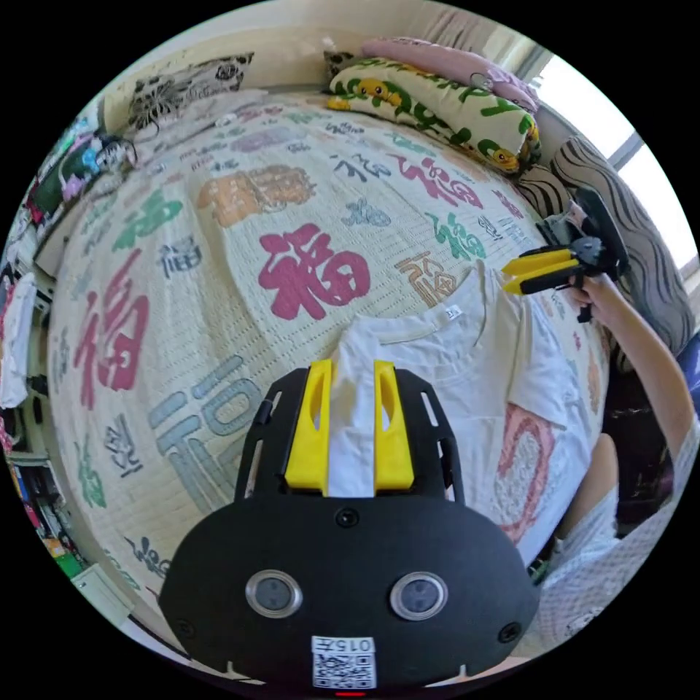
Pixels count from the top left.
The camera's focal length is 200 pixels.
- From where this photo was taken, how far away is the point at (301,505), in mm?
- 48 millimetres
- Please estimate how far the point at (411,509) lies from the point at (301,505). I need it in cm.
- 3.1 centimetres
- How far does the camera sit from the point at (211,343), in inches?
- 8.9 inches
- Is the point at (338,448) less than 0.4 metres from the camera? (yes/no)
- yes
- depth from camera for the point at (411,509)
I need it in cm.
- 4.8 centimetres
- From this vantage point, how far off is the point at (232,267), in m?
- 0.245 metres
